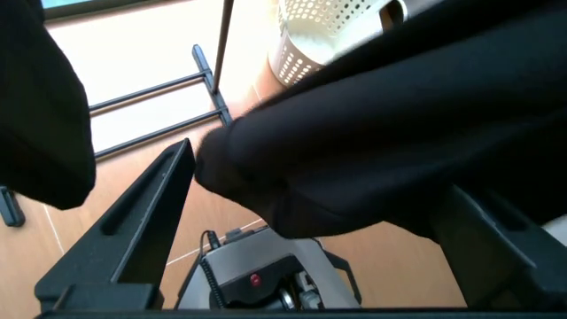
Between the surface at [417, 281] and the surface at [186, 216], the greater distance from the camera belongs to the surface at [417, 281].
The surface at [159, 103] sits 109 centimeters from the camera.
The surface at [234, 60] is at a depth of 120 centimeters.
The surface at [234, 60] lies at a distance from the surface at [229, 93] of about 14 centimeters.
